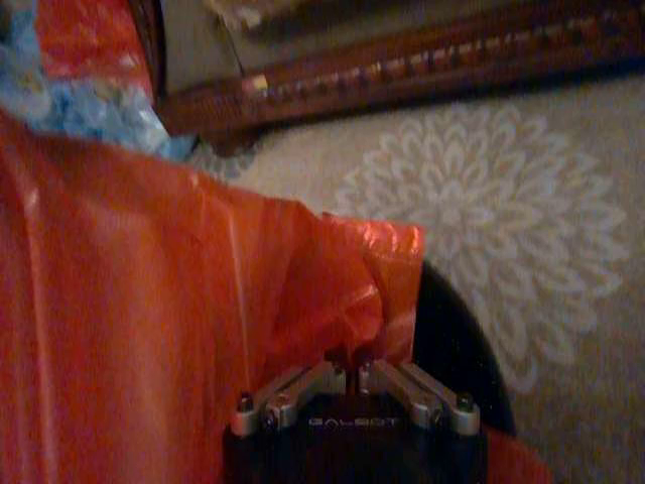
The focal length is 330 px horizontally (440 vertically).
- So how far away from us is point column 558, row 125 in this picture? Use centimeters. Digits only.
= 55.6
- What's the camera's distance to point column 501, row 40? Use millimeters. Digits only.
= 504
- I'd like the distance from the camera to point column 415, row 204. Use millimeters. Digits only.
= 581
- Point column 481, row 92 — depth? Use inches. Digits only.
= 25.8
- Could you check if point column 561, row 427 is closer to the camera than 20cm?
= No.
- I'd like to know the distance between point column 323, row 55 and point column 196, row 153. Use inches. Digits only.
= 19.2
